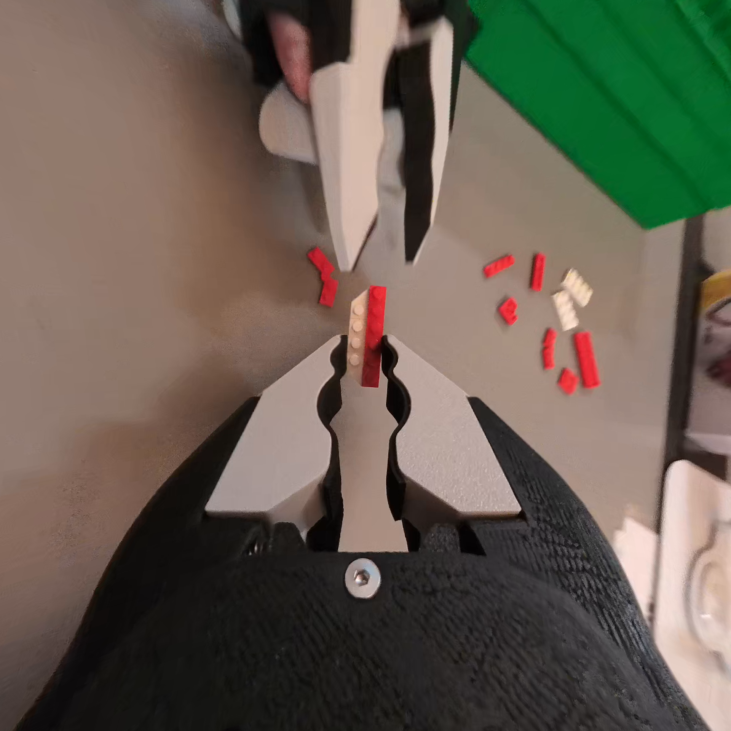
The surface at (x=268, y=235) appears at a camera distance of 6.8in.
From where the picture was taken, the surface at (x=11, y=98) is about 5.2in away.
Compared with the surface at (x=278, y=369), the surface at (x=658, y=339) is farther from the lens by 6.0in.
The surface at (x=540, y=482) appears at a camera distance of 2.7in.
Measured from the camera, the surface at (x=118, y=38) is 6.0in away.
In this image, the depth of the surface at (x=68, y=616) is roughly 4.9in.
